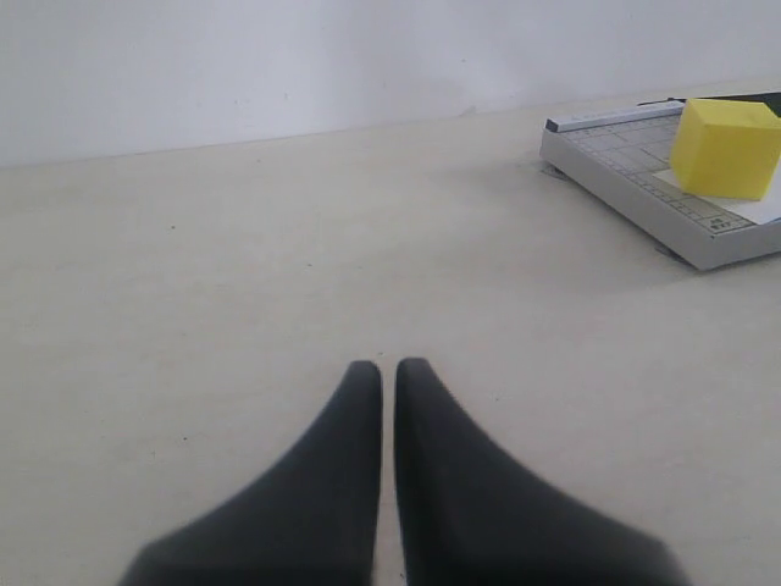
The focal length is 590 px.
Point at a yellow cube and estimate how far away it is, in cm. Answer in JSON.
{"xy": [725, 153], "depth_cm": 46.0}
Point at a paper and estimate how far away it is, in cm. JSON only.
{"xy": [765, 210], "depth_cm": 46.4}
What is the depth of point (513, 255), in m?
0.47
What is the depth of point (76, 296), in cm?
42.6
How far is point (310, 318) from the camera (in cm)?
40.8
